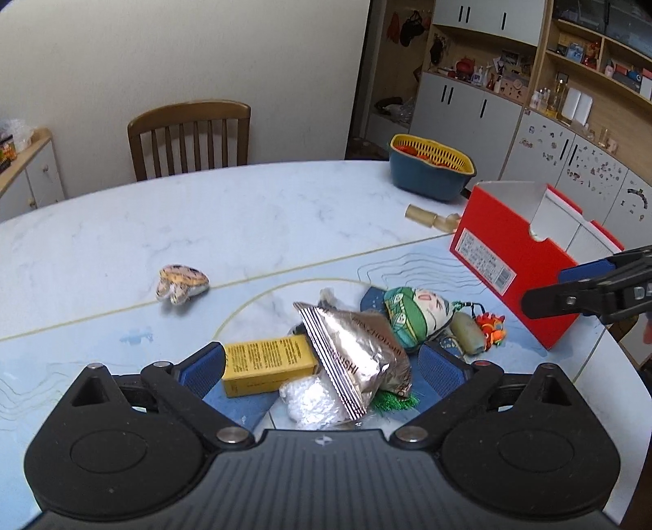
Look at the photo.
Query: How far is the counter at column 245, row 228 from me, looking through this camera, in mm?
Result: 389 millimeters
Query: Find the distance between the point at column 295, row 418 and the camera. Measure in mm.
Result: 197 millimeters
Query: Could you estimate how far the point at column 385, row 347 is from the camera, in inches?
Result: 8.4 inches
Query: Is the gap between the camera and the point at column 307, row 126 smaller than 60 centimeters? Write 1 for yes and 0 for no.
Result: 0
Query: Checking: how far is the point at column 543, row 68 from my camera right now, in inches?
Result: 49.4 inches
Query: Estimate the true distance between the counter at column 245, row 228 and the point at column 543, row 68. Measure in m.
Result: 2.186 meters
